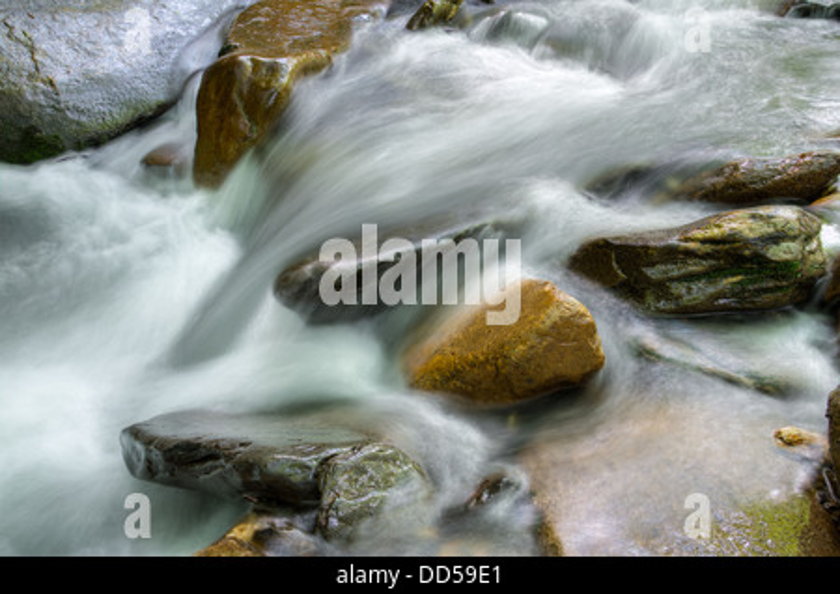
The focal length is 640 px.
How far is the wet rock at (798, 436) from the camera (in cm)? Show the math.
Edges: (773, 437), (822, 437)
Real size: about 21.1 cm
Apparent size = 822 - 773 = 49 px
Distance = focal length * real size / apparent size = 640 * 21.1 / 49 = 275.6 cm
